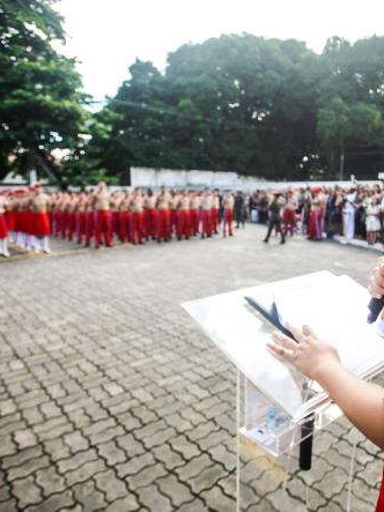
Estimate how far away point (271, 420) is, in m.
2.020
